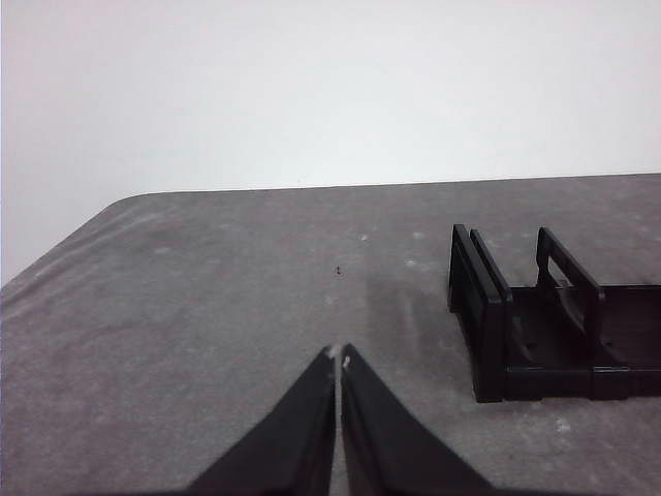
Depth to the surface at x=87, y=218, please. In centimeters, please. The surface at x=87, y=218 is at a depth of 77.3 centimeters.
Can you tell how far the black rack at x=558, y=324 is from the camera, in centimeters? Seen from the camera, the black rack at x=558, y=324 lies at a depth of 35.7 centimeters.
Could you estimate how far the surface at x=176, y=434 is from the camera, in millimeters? Relative to the camera, the surface at x=176, y=434 sits at a depth of 295 millimeters.
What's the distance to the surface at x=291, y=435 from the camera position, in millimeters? The z-distance from the camera to the surface at x=291, y=435 is 80 millimeters.
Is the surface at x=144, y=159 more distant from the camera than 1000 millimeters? No.
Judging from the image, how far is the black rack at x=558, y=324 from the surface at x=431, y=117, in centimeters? Measured in 3D, the distance from the black rack at x=558, y=324 to the surface at x=431, y=117 is 42.1 centimeters.
